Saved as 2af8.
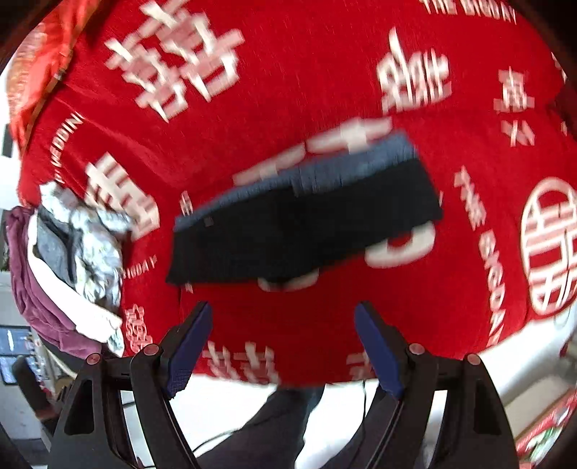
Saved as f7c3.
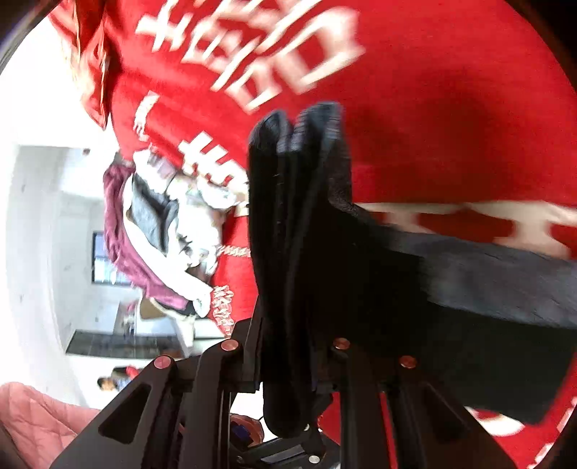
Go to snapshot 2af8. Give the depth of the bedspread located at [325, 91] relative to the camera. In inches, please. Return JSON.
{"value_in": 12.2}

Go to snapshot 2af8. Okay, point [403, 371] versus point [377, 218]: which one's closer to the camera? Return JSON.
{"value": "point [403, 371]"}

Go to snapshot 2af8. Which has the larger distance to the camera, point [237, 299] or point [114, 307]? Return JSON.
{"value": "point [114, 307]"}

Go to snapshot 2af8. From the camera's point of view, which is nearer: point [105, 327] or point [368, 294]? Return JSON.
{"value": "point [368, 294]"}

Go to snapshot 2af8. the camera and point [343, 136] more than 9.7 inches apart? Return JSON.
{"value": true}

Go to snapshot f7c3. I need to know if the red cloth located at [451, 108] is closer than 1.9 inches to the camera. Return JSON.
{"value": false}

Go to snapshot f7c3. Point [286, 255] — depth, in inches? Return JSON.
{"value_in": 3.5}

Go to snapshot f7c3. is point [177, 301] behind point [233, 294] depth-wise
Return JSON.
{"value": true}

